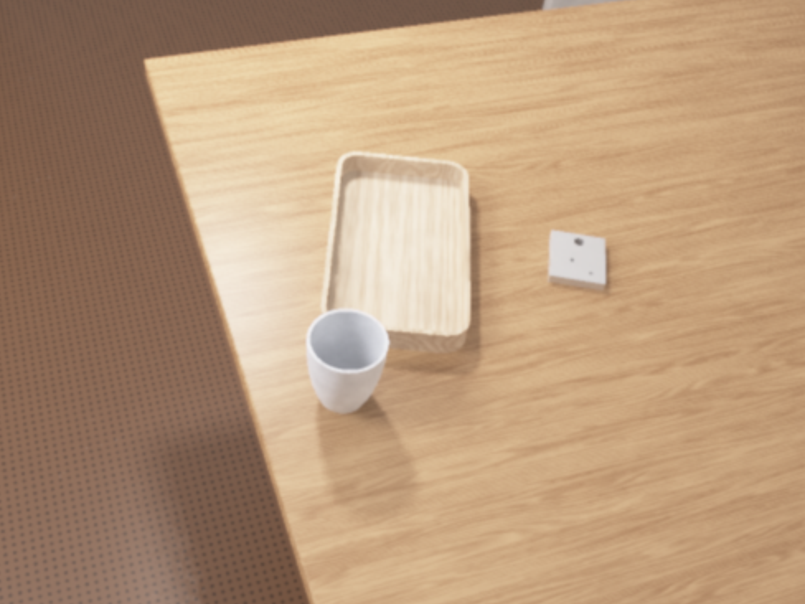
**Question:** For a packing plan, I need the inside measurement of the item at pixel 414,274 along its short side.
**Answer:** 0.15 m.

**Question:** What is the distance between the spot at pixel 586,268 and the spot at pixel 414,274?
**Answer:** 0.20 m.

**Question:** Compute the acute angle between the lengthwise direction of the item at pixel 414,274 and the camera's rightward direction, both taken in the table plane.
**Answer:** 88 degrees.

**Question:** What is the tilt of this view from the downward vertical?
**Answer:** 42 degrees.

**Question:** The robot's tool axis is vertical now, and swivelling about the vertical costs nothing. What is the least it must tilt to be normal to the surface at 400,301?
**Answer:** 0 degrees.

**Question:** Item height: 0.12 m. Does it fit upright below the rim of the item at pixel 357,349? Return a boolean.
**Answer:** False

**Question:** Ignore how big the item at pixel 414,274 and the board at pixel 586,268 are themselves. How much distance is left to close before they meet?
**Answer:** 0.10 m.

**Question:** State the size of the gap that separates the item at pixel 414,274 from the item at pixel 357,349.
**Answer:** 0.03 m.

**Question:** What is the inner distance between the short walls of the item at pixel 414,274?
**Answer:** 0.27 m.

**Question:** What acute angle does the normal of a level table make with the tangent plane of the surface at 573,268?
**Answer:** 89 degrees.

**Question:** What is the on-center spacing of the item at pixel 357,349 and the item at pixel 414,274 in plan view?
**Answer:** 0.21 m.

